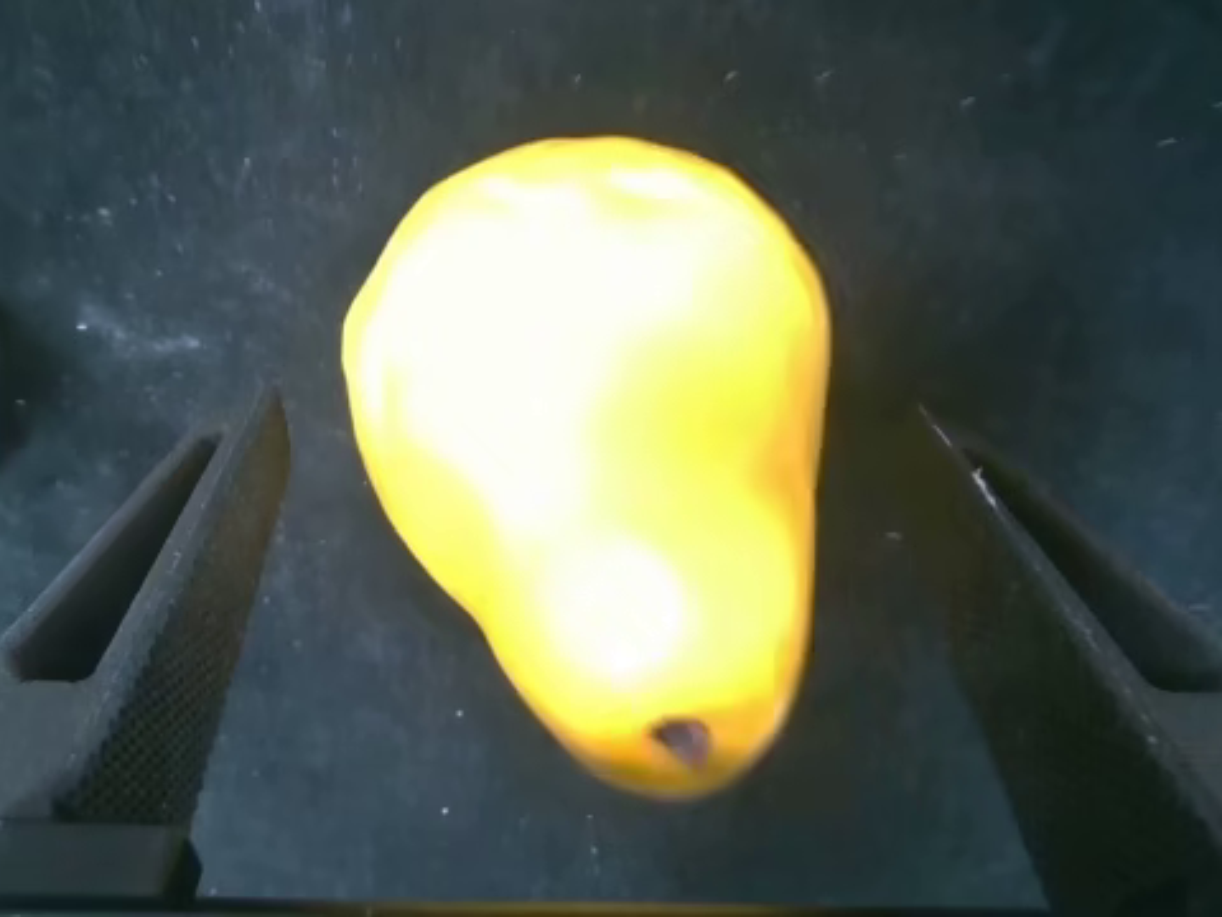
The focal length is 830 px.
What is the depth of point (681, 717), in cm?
7.7
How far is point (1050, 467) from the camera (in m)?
0.153
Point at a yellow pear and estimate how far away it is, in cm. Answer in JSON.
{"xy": [591, 436], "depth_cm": 8.2}
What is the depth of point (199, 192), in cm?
13.4
